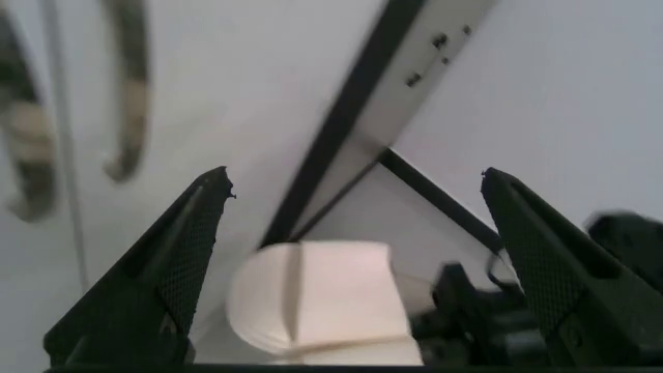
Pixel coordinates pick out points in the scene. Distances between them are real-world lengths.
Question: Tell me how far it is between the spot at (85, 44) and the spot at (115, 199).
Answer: 10.5 cm.

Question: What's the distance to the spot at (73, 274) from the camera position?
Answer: 22.7 cm.

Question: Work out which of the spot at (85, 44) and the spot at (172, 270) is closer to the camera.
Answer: The spot at (172, 270).

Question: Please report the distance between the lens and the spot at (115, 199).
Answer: 23.0 cm.

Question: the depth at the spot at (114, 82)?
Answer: 18.9 cm.

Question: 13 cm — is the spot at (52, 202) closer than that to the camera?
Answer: No.

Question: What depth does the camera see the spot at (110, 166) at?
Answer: 21.3 cm.

